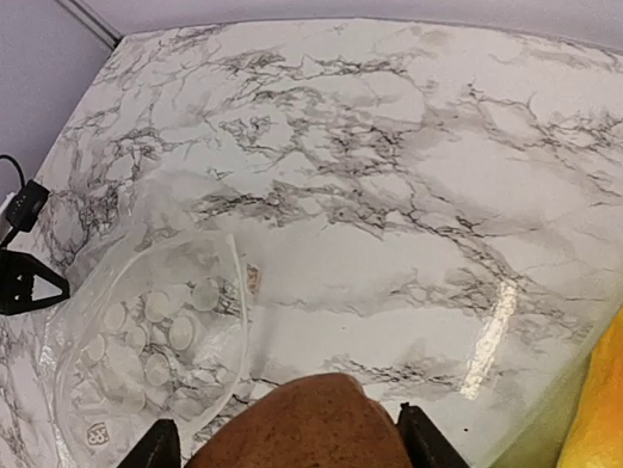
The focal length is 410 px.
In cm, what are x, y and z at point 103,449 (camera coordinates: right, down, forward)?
(-19.8, 21.2, 32.6)

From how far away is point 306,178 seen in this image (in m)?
0.347

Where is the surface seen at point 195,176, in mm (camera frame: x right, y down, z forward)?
(-119, -60, 409)

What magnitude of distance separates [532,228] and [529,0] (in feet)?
0.681

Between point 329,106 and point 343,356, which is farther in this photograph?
point 329,106

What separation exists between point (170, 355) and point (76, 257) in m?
0.217

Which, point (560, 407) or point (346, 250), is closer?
point (560, 407)

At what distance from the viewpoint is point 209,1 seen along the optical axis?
19.63 inches

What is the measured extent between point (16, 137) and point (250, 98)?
522 mm

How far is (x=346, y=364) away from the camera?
0.894 ft

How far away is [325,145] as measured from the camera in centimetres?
35.3

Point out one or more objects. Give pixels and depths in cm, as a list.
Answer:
- bag [148,340]: 35.3 cm

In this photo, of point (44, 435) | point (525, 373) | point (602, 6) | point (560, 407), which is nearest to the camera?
point (560, 407)

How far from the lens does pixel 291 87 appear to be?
0.399 m

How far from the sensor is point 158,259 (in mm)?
386

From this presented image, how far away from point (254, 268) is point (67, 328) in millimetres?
263

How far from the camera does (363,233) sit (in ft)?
1.004

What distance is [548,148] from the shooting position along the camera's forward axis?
266mm
